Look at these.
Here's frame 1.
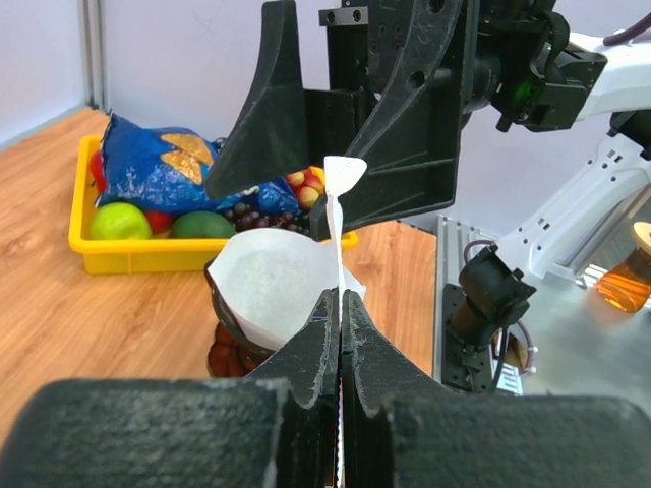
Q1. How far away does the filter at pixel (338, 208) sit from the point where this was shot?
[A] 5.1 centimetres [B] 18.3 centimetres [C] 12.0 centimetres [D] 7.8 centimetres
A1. [B]

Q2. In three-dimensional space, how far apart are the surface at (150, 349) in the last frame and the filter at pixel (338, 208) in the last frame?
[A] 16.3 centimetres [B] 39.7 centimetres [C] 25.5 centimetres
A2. [B]

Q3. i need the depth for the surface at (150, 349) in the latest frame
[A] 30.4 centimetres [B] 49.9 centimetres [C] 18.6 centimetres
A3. [B]

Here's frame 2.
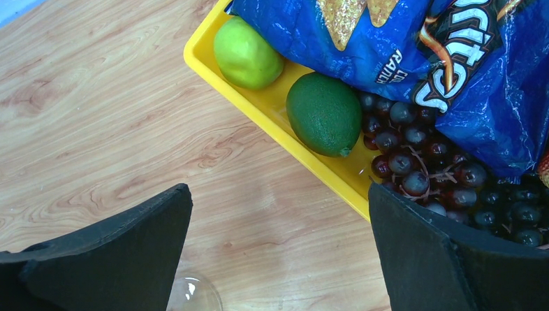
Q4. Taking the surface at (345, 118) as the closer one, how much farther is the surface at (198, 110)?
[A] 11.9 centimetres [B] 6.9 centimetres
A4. [A]

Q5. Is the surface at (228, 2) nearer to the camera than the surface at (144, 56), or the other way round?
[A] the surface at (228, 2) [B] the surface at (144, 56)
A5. [A]

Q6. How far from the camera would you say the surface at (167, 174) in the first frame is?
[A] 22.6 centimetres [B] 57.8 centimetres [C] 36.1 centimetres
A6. [B]

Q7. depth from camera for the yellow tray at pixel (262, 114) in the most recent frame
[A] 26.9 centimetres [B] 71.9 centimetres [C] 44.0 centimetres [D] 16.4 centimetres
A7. [A]

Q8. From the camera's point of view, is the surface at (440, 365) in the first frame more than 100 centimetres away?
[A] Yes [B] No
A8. [B]

